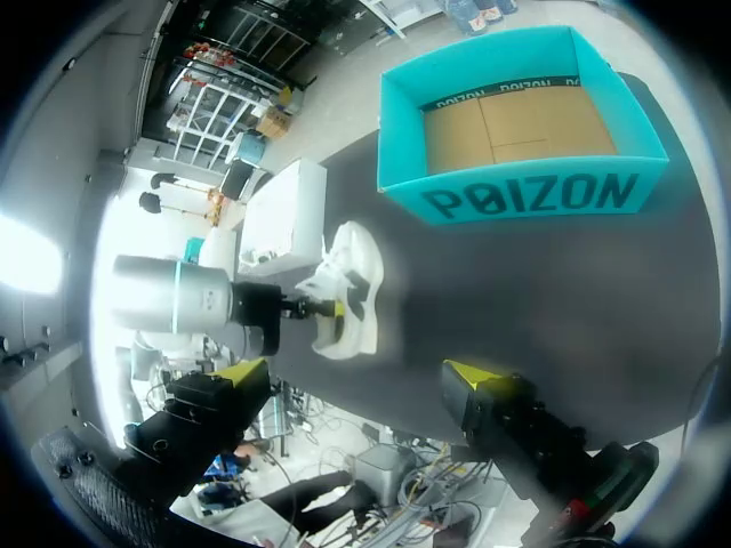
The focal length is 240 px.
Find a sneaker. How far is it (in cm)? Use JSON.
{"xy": [348, 276], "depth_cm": 46.1}
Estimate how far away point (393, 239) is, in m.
0.485
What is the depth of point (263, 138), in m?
3.315
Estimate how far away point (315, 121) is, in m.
2.313
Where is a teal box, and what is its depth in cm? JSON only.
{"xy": [404, 85], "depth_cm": 36.9}
